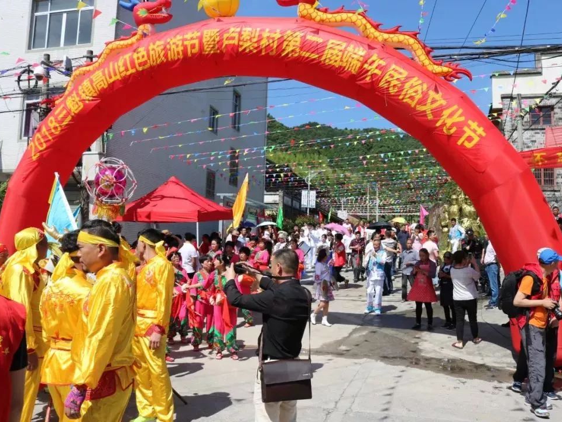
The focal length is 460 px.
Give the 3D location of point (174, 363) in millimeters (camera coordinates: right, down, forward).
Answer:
(-1433, 2052, 6310)

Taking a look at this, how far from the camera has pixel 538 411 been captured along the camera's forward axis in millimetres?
4329

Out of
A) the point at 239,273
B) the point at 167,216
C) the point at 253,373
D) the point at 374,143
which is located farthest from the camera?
the point at 374,143

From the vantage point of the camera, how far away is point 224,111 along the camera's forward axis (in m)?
20.3

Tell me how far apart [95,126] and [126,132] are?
6.36m

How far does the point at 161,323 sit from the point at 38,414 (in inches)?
63.3

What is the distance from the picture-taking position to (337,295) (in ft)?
39.6

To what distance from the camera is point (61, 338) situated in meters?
3.14

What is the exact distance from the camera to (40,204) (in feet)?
27.3

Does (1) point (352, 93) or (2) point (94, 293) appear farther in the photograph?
(1) point (352, 93)

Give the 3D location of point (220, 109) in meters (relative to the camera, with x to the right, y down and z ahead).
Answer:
(-2.58, -4.35, 20.07)

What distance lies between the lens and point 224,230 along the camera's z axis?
1869 cm

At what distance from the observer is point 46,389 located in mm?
4979

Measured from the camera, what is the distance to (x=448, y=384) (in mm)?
5283

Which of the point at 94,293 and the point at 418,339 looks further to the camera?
the point at 418,339

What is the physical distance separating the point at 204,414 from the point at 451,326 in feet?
16.8

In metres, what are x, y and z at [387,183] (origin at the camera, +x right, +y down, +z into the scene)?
(6.16, -1.58, 26.78)

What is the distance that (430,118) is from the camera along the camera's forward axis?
20.9 ft

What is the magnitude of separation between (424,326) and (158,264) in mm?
5700

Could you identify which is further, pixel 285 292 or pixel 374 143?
pixel 374 143

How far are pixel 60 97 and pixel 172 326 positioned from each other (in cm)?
475

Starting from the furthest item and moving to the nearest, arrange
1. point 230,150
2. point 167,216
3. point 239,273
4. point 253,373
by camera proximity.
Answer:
point 230,150, point 167,216, point 253,373, point 239,273

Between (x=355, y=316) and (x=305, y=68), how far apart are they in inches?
194
